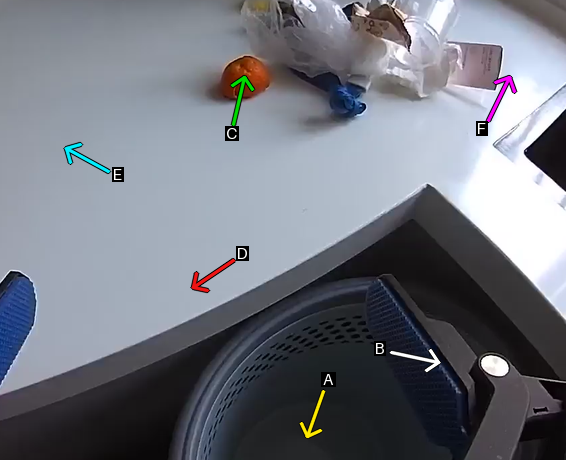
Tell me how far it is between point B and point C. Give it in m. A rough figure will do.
About 0.28 metres.
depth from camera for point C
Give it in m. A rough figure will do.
About 0.31 metres.
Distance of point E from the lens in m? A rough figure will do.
About 0.26 metres.
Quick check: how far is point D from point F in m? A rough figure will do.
About 0.42 metres.
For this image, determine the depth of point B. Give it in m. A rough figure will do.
About 0.08 metres.
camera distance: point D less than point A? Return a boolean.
True
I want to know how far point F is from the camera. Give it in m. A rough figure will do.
About 0.41 metres.
